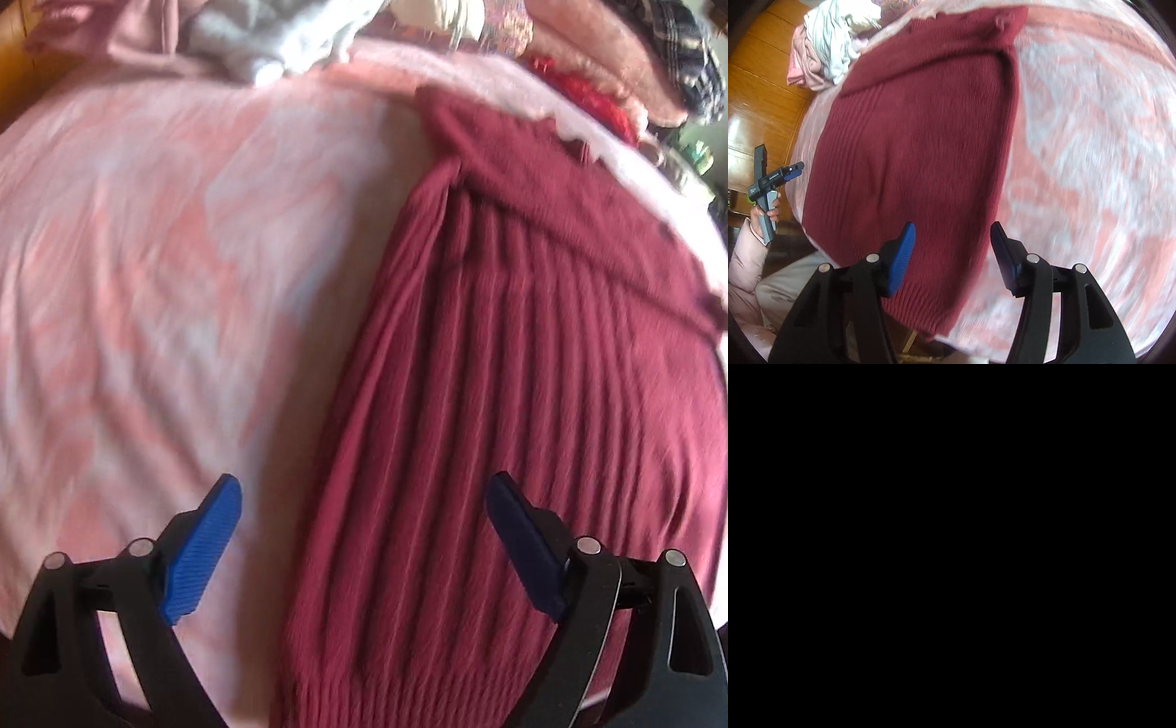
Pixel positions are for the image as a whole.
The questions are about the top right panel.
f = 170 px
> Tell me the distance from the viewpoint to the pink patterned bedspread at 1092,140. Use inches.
5.3 inches.
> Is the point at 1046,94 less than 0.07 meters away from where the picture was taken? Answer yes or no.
No.
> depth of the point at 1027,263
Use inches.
2.9 inches.
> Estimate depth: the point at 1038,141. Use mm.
158 millimeters.
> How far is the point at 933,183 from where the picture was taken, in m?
0.199 meters.
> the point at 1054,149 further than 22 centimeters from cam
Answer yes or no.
No.
